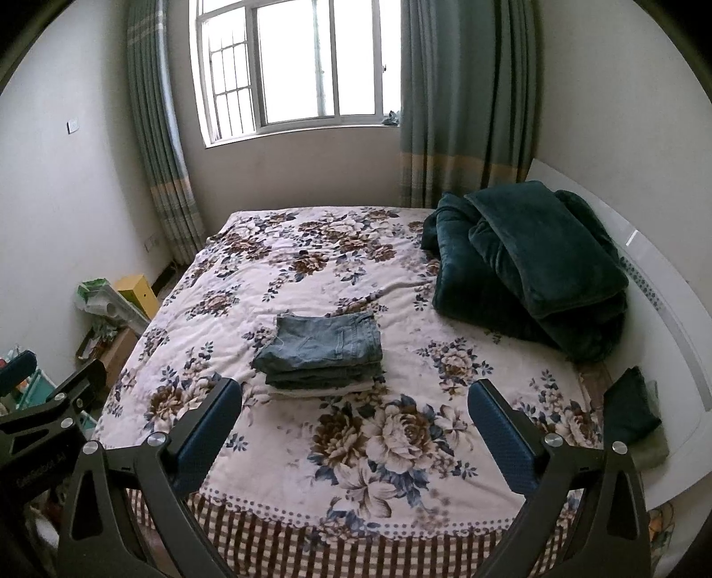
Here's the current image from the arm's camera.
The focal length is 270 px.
Euclidean distance point <477, 170> to the dark green blanket at <530, 267>: 107.1 cm
the dark green blanket at <530, 267> depth (from camera): 71.5 cm
range delta point <420, 162> minus point <571, 280>: 84.9 cm
est. distance point <571, 280> to point <463, 432>: 54.4 cm
point <268, 190> z-depth: 175.6 cm
